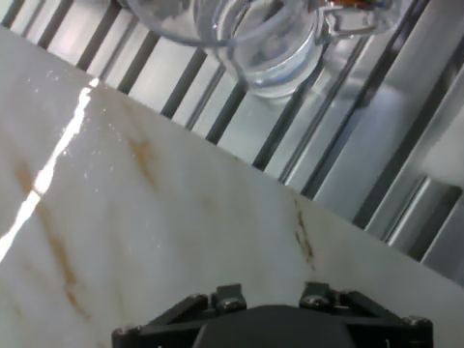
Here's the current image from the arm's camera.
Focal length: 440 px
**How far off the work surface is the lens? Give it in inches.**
11.6

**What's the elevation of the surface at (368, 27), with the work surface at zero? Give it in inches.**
0.0

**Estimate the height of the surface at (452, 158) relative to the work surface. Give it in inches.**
0.6

